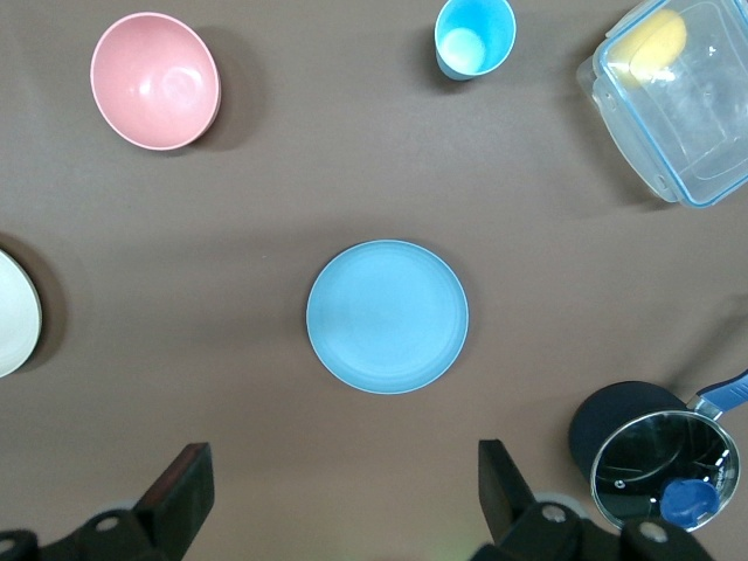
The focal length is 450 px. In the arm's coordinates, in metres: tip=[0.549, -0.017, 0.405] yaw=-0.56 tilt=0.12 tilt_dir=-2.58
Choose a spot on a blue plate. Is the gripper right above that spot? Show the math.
Blue plate: at (386, 316)
Spot straight below the gripper: (382, 256)
Gap right in the image ≈ 0.004 m
Gap up in the image ≈ -0.079 m
Image right, in the arm's axes = (cos(yaw), sin(yaw)) = (cos(-0.56), sin(-0.56)) = (0.847, -0.531)
Image up, in the arm's axes = (-sin(yaw), cos(yaw)) = (0.531, 0.847)
Move = gap right * image right + gap up * image up = 0.004 * (0.847, -0.531) + (-0.079) * (0.531, 0.847) = (-0.039, -0.069) m
New position = tip + move = (0.549, -0.017) + (-0.039, -0.069) = (0.510, -0.086) m
Length of the move = sqrt((-0.039)^2 + (-0.069)^2) = 0.079 m
Lined up (within 0.02 m)? 0.079 >= 0.02, so no
